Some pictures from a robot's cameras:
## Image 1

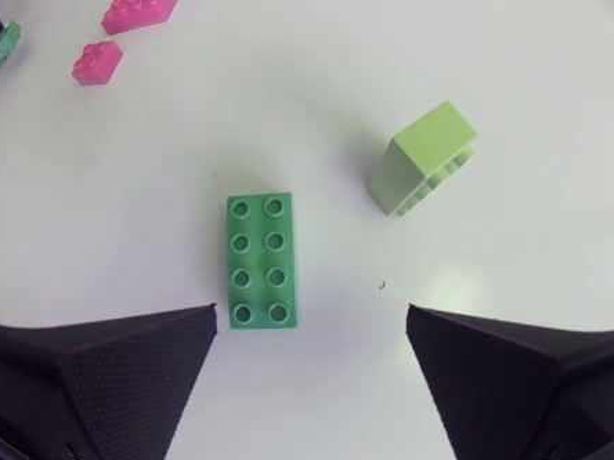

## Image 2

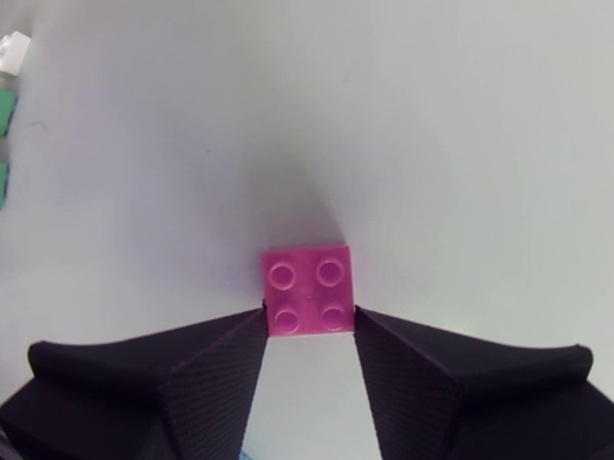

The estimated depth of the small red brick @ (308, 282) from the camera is 116 millimeters.
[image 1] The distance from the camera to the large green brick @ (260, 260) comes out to 140 millimeters.
